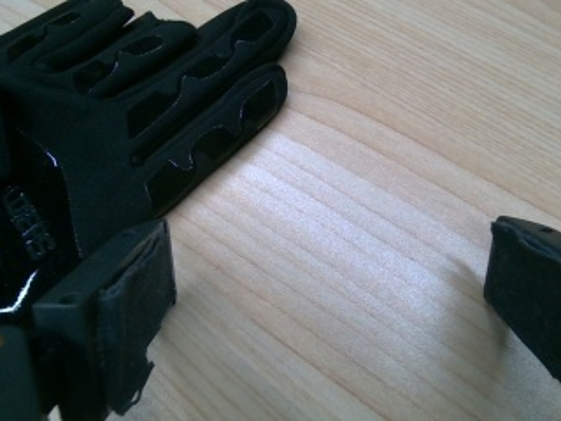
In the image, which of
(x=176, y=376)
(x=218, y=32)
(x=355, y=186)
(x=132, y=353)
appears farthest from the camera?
(x=218, y=32)

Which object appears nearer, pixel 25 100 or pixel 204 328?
pixel 204 328

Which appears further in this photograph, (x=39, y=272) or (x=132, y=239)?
(x=39, y=272)

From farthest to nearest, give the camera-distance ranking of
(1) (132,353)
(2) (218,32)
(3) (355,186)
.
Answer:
(2) (218,32), (3) (355,186), (1) (132,353)

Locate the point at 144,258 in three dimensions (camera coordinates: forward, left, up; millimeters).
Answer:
(74, 26, -9)

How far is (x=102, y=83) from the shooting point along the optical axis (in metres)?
0.129

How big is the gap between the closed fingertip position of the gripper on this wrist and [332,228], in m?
0.005

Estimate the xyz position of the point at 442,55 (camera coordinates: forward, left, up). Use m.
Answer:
(0.151, -0.066, 0.063)

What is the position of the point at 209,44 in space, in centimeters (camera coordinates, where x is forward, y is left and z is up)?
(14.2, 2.6, 6.1)

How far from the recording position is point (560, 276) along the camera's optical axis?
0.067 m

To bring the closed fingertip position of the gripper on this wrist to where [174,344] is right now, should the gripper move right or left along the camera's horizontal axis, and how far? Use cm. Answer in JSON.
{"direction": "left", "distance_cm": 4.2}

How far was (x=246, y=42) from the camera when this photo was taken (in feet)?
0.463

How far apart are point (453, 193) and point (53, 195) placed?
0.408 feet

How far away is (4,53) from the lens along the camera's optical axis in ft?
0.445

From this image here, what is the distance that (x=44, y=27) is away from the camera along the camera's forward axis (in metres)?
0.142

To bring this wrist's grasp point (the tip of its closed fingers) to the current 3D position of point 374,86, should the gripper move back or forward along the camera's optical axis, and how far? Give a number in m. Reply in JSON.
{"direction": "forward", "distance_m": 0.031}

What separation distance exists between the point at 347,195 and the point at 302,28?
0.269ft

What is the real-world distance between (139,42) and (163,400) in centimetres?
11.8

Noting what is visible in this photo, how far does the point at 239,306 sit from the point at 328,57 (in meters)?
0.103

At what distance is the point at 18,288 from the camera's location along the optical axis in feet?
0.336

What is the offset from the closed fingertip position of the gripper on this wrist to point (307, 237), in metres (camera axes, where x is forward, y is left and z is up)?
(0.003, 0.005, -0.002)

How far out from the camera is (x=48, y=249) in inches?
4.35

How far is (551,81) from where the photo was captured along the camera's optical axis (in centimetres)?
14.4

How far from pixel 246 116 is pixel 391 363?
3.58 inches

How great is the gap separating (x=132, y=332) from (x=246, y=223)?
0.180 feet

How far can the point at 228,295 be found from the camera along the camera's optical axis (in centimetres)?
10.7

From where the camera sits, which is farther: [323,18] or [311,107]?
[323,18]
